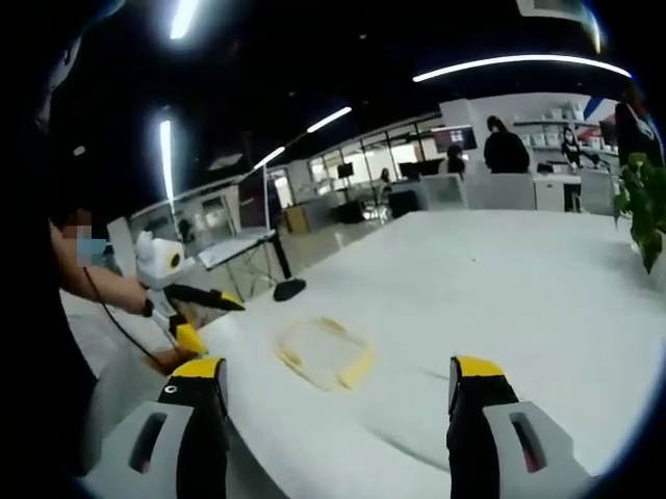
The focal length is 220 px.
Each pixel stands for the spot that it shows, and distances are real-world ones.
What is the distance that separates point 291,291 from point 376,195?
4.547 meters

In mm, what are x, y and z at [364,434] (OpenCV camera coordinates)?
(32, 202, 189)

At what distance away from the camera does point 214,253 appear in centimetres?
73.8

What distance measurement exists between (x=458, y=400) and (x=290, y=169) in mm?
5841

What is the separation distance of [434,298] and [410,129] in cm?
513.0

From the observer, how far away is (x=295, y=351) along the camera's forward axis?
14.23 inches

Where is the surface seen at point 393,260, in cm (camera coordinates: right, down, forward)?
(16.8, 1.2, 63.7)

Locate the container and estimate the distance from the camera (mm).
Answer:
(325,353), 341 mm

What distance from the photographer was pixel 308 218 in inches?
190.34

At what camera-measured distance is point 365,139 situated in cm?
468.2

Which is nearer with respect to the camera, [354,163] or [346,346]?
[346,346]

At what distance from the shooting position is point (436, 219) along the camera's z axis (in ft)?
3.084

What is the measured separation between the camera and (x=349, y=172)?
484.0cm

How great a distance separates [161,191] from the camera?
12.832ft

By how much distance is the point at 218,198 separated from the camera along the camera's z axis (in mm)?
4296

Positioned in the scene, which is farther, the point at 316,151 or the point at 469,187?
the point at 316,151

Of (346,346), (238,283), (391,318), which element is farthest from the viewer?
(238,283)

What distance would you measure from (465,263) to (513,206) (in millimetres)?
1001
